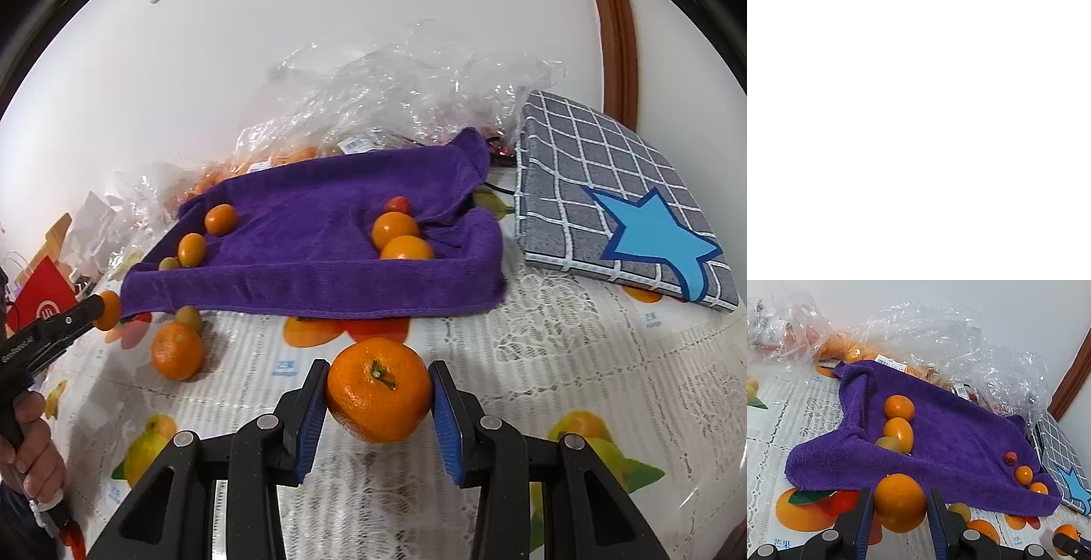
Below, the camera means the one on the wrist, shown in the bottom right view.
### Distance from the smooth orange fruit located at column 900, row 502 to the purple towel located at column 949, row 437? [centimeters] Roughly is fine. Don't use digits.
twenty-two centimetres

### Distance from the point at column 865, row 451 to the point at column 990, row 338? [centimeters] Roughly is fine. Don't use digits.
forty-nine centimetres

### Distance from the point at column 782, row 543 to the point at column 852, row 405? [centimeters] Roughly is fine. Don't use digits.
fifteen centimetres

### Distance from the point at column 804, row 316 to the point at column 886, row 515? [centimeters] Roughly is fine. Don't use digits.
thirty-one centimetres

### For this photo, is the purple towel located at column 949, row 437 or the smooth orange fruit located at column 900, row 502 closer to the camera?
the smooth orange fruit

### How far back from the lens is the point at column 990, row 338? [centimeters] Roughly is fine. Don't use digits.
fifty-three centimetres

### The point at column 852, row 405 and the point at column 906, row 401: which is further from the camera?
the point at column 906, row 401

### Depth of the point at column 865, row 451 from the viewer? [centimeters] Roughly is fine. Don't use digits.
seventeen centimetres

